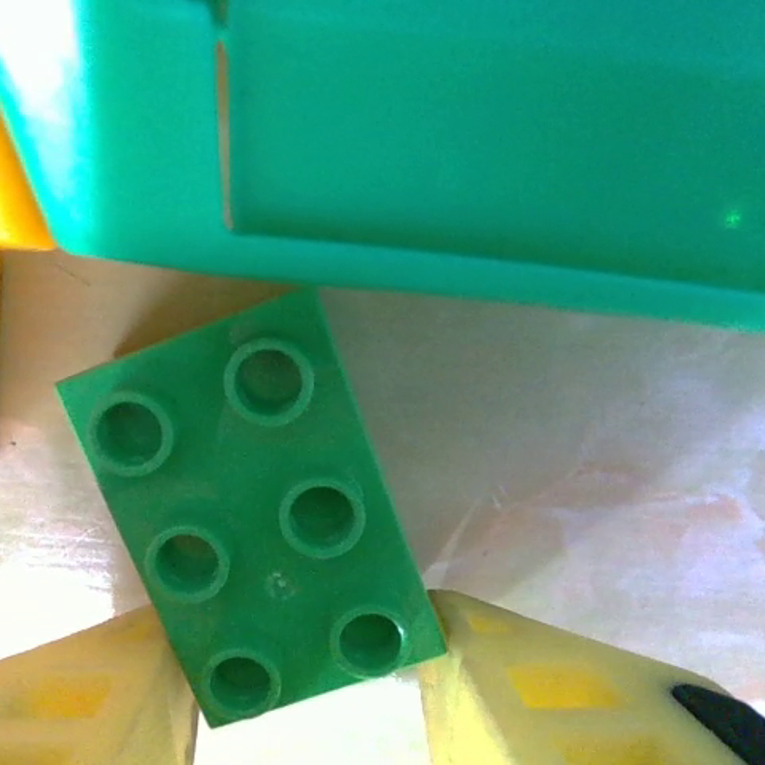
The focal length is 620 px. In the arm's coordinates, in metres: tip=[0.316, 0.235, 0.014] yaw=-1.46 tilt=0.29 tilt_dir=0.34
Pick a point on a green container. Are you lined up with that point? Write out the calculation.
Green container: at (501, 144)
Going straight down, the gripper lands at: (309, 626)
Error right in the picture ≈ 0.017 m
Error up in the picture ≈ 0.060 m
Picture right, in the arm's axes = (cos(yaw), sin(yaw)) = (cos(-1.46), sin(-1.46)) = (0.111, -0.994)
Picture up, in the arm's axes = (-sin(yaw), cos(yaw)) = (0.994, 0.111)
Move = error right × picture right + error up × picture up = 0.017 × (0.111, -0.994) + 0.060 × (0.994, 0.111) = (0.062, -0.010) m
New position = tip + move = (0.316, 0.235) + (0.062, -0.010) = (0.378, 0.225) m
Distance to move = √(0.062² + (-0.010)²) = 0.063 m
Lined up (within 0.02 m)? 0.063 ≥ 0.02, so no
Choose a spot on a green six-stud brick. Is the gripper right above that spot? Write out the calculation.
Green six-stud brick: at (254, 526)
Going straight down, the gripper lands at: (309, 626)
Error right in the picture ≈ -0.006 m
Error up in the picture ≈ 0.023 m
Picture right, in the arm's axes = (cos(yaw), sin(yaw)) = (cos(-1.46), sin(-1.46)) = (0.111, -0.994)
Picture up, in the arm's axes = (-sin(yaw), cos(yaw)) = (0.994, 0.111)
Move = error right × picture right + error up × picture up = -0.006 × (0.111, -0.994) + 0.023 × (0.994, 0.111) = (0.022, 0.009) m
New position = tip + move = (0.316, 0.235) + (0.022, 0.009) = (0.338, 0.244) m
Distance to move = √(0.022² + 0.009²) = 0.024 m
Lined up (within 0.02 m)? 0.024 ≥ 0.02, so no
